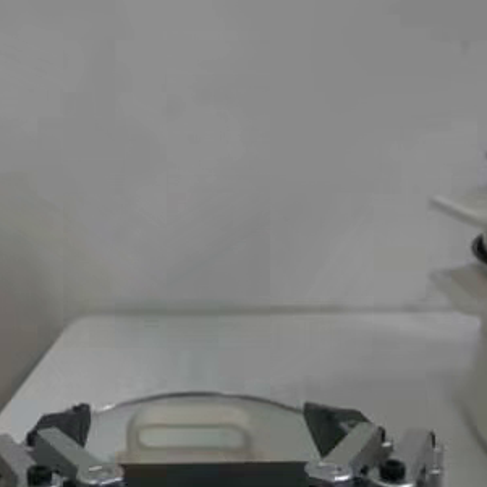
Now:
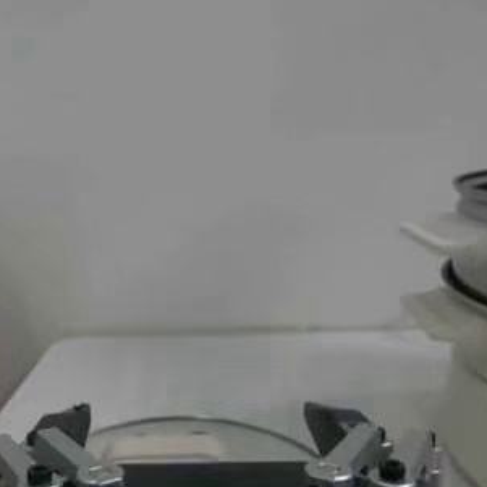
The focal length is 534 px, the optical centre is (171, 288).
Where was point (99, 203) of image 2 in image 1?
[120, 179]
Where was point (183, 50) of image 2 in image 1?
[207, 24]
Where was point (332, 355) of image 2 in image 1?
[353, 334]
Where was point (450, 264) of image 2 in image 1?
[481, 241]
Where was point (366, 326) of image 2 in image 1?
[388, 306]
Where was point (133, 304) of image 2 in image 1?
[153, 282]
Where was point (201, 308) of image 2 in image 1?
[221, 286]
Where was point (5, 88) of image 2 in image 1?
[27, 62]
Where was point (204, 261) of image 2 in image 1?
[225, 239]
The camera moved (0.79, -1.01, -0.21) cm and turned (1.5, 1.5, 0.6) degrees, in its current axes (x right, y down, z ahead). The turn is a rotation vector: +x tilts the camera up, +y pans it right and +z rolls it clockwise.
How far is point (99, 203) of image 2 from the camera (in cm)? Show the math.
Match in image 1: (120, 179)
Lens distortion: small
With the camera's turn undone = (120, 179) rotated by (-1.5, -1.5, -0.6) degrees = (105, 194)
Parallax in y = 194 - 203 = -9 px, too small to triangulate
Depth ≈ 68.5 cm
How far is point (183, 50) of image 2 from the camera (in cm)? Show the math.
Match in image 1: (207, 24)
Lens distortion: small
With the camera's turn undone = (207, 24) rotated by (-1.5, -1.5, -0.6) degrees = (190, 41)
Parallax in y = 41 - 50 = -9 px, too small to triangulate
Depth ≈ 62.5 cm
